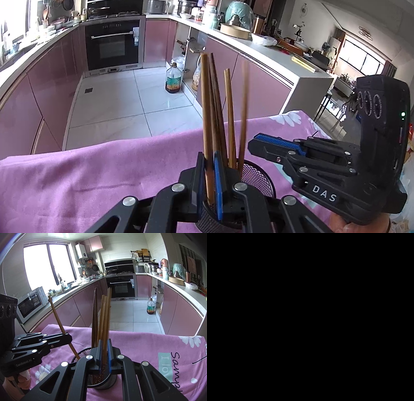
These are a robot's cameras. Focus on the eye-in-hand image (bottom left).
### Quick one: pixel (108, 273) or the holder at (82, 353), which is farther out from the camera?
Farther: pixel (108, 273)

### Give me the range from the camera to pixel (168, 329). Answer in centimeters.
Estimated at 75.8 centimeters.

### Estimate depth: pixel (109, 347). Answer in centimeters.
9.5 centimeters or so.

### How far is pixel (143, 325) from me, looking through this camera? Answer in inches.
I'd say 50.1 inches.

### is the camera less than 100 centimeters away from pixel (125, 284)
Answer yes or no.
No

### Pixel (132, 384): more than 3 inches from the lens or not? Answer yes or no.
No

